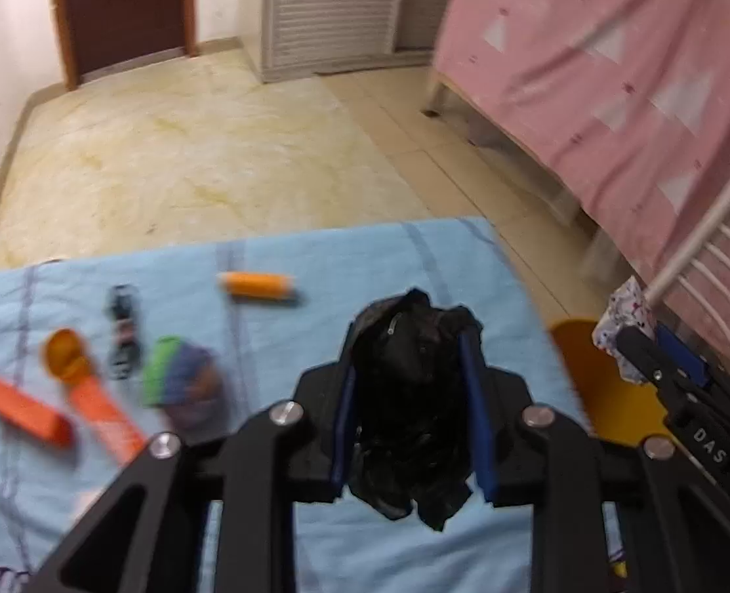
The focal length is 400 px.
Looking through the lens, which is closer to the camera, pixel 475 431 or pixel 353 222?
pixel 475 431

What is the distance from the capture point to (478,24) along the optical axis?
1.329 metres

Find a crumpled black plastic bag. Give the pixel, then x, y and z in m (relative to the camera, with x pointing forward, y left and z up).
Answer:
[412, 422], at (0.096, -0.011, -0.031)

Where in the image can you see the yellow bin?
(609, 389)

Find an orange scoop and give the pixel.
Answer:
(65, 353)

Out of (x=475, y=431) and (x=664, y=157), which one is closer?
(x=475, y=431)

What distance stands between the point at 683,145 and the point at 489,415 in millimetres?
1306

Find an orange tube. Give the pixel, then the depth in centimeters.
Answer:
(256, 285), 29.7 centimeters

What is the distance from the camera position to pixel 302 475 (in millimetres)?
70

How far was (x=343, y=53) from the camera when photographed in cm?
194.6

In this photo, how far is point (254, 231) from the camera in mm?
1329

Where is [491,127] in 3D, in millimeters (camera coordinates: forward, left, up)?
(1696, -582, 781)

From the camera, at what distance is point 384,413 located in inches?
3.87

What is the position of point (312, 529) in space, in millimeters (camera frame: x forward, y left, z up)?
(215, 35, -142)

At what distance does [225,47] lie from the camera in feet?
6.912

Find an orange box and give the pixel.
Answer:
[25,412]

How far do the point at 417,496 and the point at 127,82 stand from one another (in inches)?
101.18

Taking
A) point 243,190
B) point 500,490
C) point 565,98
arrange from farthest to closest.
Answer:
point 243,190 > point 565,98 > point 500,490

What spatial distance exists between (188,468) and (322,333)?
22.8 centimetres

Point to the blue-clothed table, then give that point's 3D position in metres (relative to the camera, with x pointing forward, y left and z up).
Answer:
(380, 566), at (0.202, -0.004, -0.162)

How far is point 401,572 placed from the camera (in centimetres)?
20.0

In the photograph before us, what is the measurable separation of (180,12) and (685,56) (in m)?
2.547

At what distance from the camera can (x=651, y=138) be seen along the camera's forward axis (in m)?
0.961
